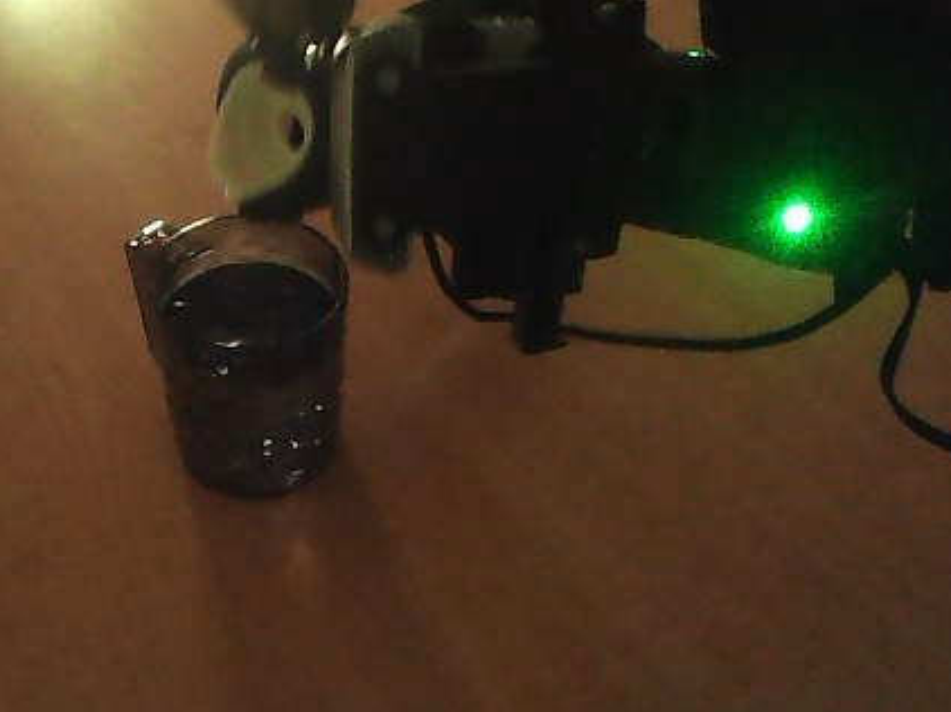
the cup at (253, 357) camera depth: 0.380 m.
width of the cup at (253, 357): 0.075 m.
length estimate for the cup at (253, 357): 0.120 m.
